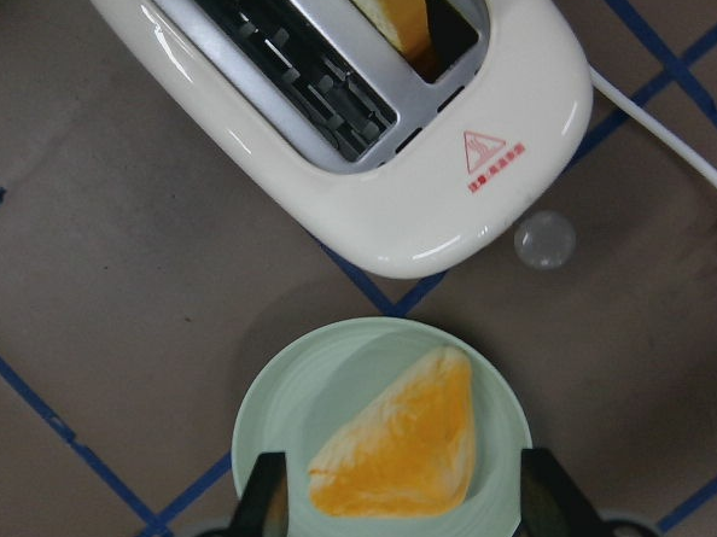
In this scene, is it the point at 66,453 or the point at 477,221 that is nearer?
the point at 477,221

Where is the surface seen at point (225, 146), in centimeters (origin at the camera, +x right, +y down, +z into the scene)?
(-5.4, -5.0, 22.7)

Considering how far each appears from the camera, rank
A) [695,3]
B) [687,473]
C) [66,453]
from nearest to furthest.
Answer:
[695,3], [687,473], [66,453]

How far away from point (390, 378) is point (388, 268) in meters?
0.172

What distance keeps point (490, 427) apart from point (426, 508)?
0.223 ft

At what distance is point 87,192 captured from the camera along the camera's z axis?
38.8 cm

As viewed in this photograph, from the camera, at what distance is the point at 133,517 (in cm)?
41.4

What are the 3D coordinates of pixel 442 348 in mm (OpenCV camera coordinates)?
(55, 52, 363)

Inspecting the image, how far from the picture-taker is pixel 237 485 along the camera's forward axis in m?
0.380

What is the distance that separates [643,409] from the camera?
0.374 meters

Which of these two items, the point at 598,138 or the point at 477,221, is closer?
the point at 477,221

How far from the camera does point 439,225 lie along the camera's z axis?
218 millimetres

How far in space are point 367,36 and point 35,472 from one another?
39.6 centimetres

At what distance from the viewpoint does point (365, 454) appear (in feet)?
1.151

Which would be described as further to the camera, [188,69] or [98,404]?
[98,404]

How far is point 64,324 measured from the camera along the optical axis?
1.313 feet

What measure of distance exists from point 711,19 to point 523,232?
6.84 inches

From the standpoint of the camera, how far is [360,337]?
0.376 meters

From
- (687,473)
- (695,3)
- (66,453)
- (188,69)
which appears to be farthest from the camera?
(66,453)

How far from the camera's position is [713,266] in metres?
0.359

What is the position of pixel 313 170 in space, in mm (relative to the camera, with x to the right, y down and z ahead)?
(-18, -38, 219)

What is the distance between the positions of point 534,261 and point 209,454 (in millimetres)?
266

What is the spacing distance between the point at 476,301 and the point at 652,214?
0.126 meters
